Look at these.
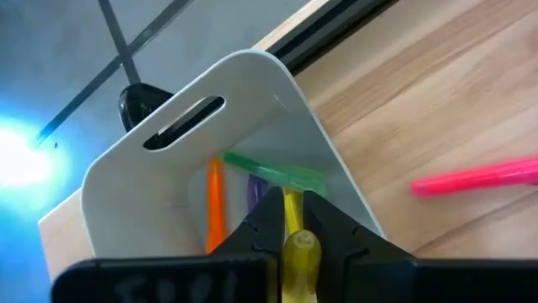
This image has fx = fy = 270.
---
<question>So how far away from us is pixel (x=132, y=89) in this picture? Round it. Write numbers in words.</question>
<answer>Twenty centimetres.</answer>
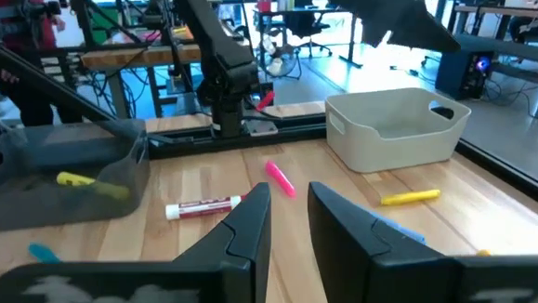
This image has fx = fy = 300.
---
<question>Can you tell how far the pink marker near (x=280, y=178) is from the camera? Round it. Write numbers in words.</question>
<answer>Forty-four centimetres.</answer>
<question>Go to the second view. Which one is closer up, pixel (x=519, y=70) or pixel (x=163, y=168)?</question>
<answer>Pixel (x=163, y=168).</answer>
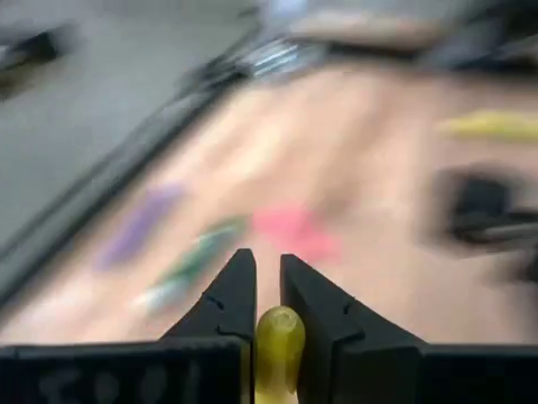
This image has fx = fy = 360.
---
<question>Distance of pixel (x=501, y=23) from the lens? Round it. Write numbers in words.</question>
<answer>Fifty-three centimetres.</answer>
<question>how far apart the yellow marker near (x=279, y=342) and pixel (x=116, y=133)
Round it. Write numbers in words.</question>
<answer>Two hundred eight centimetres.</answer>
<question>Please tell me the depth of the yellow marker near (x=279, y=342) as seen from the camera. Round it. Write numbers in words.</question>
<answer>Eight centimetres.</answer>
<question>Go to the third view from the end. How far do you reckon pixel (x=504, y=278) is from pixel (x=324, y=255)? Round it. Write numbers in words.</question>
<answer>Four centimetres.</answer>
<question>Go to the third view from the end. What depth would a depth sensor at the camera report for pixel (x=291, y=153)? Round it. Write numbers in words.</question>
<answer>Nineteen centimetres.</answer>
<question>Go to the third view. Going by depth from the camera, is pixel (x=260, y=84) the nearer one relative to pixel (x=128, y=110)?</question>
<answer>Yes.</answer>
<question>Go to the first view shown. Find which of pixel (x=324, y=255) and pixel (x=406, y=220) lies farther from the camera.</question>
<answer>Pixel (x=406, y=220).</answer>
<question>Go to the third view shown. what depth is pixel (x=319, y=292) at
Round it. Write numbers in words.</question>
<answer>Eight centimetres.</answer>
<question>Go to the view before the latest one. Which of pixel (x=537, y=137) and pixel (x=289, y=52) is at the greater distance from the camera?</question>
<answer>Pixel (x=289, y=52).</answer>
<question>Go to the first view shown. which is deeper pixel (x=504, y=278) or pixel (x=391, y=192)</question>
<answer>Pixel (x=391, y=192).</answer>
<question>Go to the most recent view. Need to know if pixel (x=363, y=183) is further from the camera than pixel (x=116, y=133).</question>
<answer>No.</answer>
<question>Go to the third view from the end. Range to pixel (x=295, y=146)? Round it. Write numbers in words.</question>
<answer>Eighteen centimetres.</answer>
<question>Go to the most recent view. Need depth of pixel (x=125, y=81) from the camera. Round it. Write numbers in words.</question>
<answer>Two hundred thirty-three centimetres.</answer>
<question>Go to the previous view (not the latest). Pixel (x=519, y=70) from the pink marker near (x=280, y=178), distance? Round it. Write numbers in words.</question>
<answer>Three hundred fifty centimetres.</answer>
